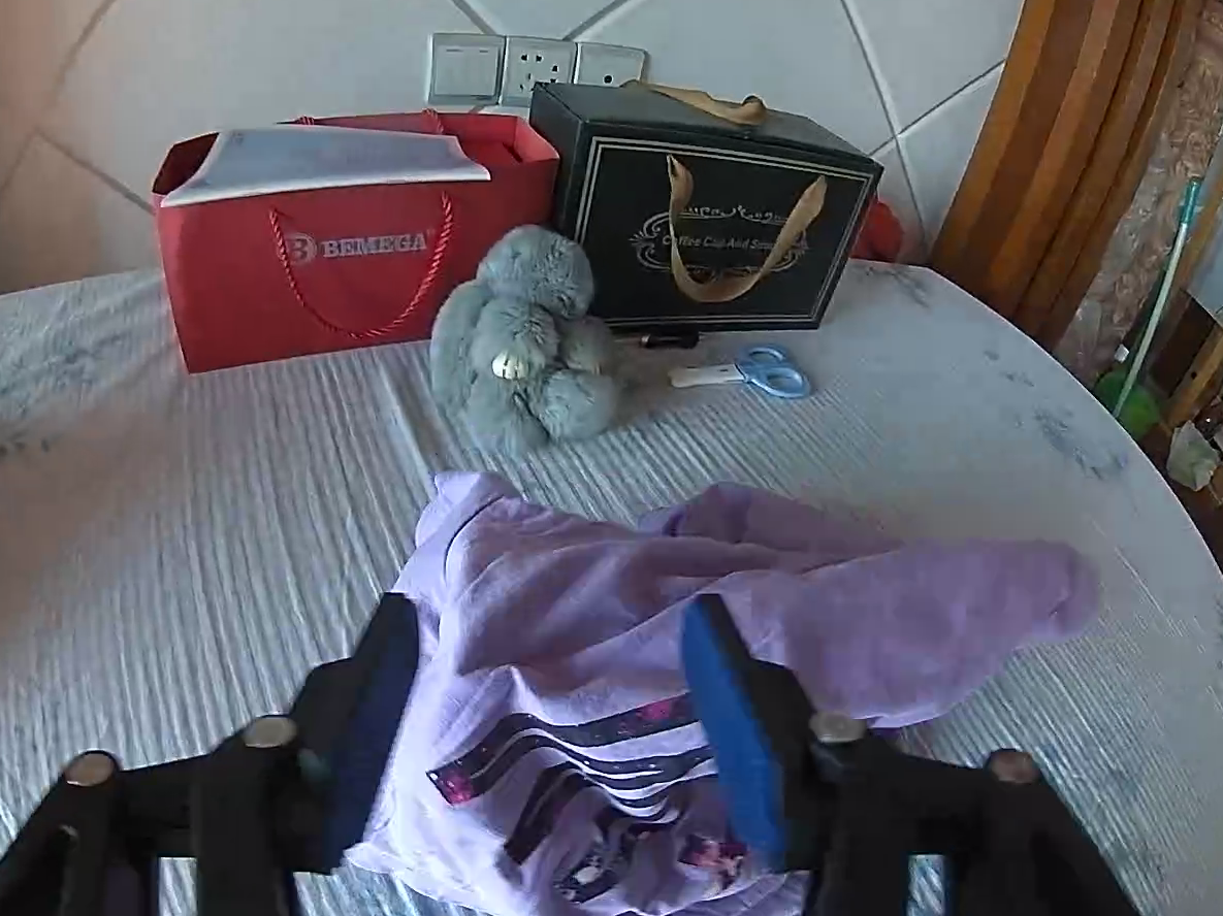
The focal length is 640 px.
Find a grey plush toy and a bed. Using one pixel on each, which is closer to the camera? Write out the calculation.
Grey plush toy: at (523, 353), depth ≈ 37.9 cm
Bed: at (141, 551), depth ≈ 30.8 cm
Comparison: 30.8 < 37.9
Closer: bed
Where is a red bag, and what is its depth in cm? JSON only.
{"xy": [338, 260], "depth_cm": 38.4}
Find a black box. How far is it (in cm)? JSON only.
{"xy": [709, 208], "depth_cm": 43.9}
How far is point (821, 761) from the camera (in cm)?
7.1
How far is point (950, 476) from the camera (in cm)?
45.4
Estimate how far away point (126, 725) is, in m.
0.239
